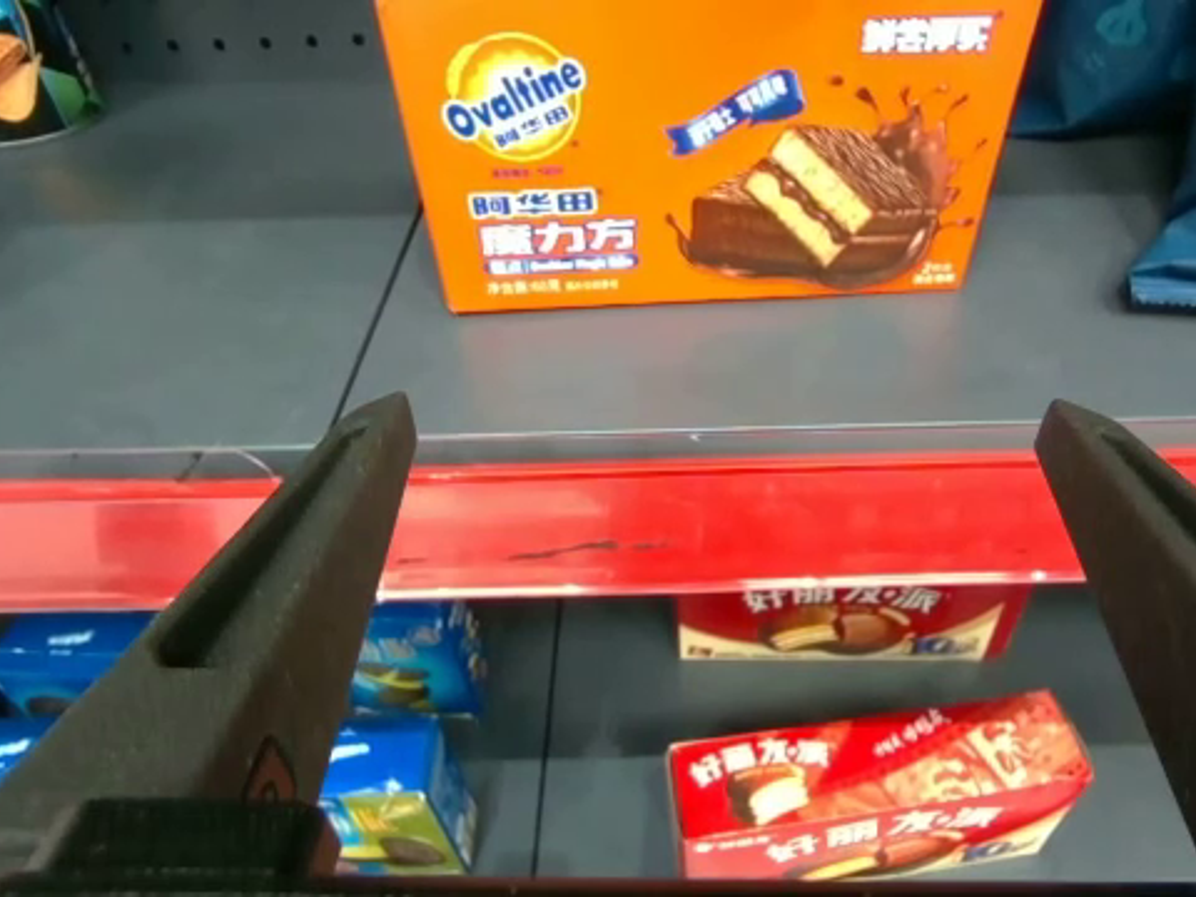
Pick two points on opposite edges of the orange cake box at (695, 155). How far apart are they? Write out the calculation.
True size: about 17.7 cm
Endpoints: (412, 155), (997, 155)
Size in pixels = 997 - 412 = 585 px
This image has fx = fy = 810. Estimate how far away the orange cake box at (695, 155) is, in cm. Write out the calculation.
Depth = focal length * true size / size in pixels = 810 * 17.7 / 585 = 24.5 cm
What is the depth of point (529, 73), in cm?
22.5
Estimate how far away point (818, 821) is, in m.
0.456
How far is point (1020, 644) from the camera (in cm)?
65.1
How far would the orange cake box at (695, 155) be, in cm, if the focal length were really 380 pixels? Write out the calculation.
Depth = focal length * true size / size in pixels = 380 * 17.7 / 585 = 11.5 cm
